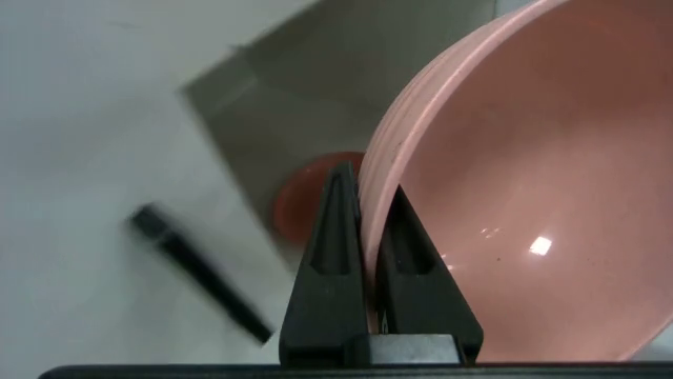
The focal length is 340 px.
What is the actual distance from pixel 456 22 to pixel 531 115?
32.1 cm

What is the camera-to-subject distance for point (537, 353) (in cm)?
15.1

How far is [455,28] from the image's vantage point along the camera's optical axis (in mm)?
411

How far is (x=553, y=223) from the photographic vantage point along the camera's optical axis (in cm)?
16.7

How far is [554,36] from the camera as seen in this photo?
0.116 meters

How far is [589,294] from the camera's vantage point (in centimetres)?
16.0

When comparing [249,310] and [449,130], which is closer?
[449,130]

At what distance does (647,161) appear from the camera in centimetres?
14.8

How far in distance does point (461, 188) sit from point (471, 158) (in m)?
0.015

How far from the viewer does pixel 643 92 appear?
0.131m

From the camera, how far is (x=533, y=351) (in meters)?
0.152

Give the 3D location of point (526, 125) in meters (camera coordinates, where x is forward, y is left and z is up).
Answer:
(0.148, -0.081, 0.031)

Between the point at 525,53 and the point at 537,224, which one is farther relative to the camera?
the point at 537,224

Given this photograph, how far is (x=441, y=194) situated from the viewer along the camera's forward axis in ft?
0.506

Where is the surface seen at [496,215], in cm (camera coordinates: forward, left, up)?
(16.8, -7.7, -0.8)

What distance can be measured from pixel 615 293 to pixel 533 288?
3.3 cm

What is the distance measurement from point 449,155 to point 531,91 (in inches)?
1.53

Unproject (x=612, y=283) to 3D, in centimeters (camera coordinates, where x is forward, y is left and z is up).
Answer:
(15.8, -12.5, -3.9)

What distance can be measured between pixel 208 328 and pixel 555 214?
176mm

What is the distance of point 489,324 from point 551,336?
2.7 cm

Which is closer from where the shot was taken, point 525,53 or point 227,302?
point 525,53
